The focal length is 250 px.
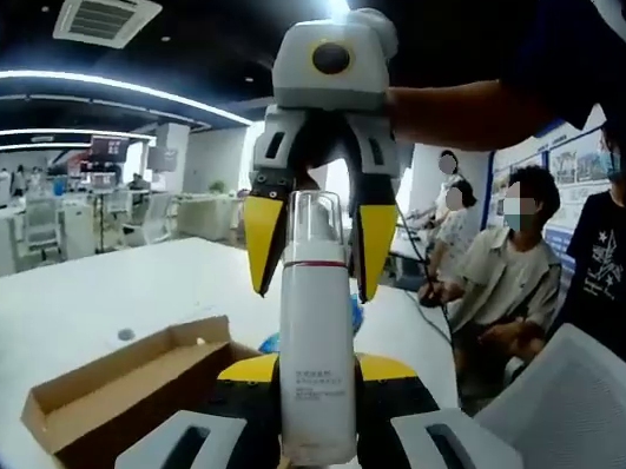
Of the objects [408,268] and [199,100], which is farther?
[199,100]

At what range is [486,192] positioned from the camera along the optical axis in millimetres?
3329

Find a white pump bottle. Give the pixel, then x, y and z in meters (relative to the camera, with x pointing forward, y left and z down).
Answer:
(317,359), at (0.083, -0.002, 0.046)

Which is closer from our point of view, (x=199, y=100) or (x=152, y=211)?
(x=152, y=211)

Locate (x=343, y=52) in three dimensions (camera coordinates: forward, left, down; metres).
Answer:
(0.121, -0.018, -0.111)

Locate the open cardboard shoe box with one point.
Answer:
(110, 403)

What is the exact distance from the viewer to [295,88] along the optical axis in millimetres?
144

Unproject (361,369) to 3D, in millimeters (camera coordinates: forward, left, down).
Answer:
(89, -19, 55)

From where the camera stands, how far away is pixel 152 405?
17.4 cm

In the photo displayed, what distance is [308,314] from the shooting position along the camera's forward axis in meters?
0.092

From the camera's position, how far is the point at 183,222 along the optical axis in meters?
4.156

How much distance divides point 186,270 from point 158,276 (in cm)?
10.9

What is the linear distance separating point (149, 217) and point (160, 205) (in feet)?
0.726

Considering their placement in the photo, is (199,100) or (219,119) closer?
(199,100)

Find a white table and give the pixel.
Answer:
[74, 301]

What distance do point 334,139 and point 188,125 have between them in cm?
709.1

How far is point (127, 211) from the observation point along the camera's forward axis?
392.2cm

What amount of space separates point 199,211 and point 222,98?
2284 mm

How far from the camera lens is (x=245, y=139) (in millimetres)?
5580

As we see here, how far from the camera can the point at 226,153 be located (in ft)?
18.723
